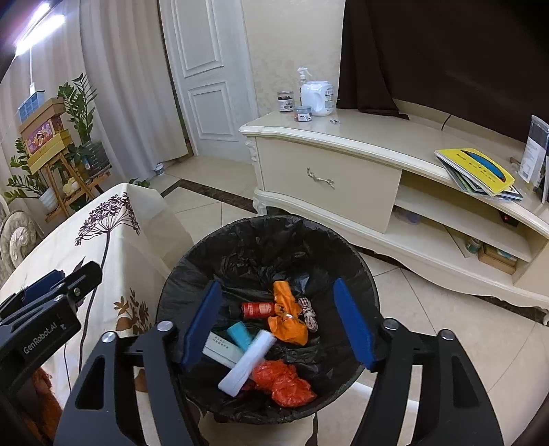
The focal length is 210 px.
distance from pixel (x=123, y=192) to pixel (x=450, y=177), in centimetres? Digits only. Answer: 77.6
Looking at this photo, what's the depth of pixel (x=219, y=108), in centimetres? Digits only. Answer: 148.0
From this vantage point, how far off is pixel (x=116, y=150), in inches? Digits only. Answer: 53.4
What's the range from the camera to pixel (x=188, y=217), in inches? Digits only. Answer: 50.9
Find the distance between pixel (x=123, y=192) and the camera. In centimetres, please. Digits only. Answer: 30.9
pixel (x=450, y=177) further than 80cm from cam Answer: no
